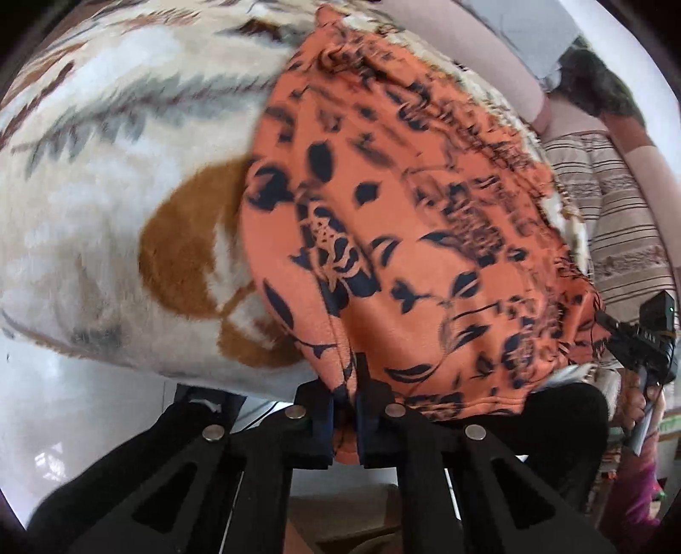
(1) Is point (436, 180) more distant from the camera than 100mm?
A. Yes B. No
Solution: A
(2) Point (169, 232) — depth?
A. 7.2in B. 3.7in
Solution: B
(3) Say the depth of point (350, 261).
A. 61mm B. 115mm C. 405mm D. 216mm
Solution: B
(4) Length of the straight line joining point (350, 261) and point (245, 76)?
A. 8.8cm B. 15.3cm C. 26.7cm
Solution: B
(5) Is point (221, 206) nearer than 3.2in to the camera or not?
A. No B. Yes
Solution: A
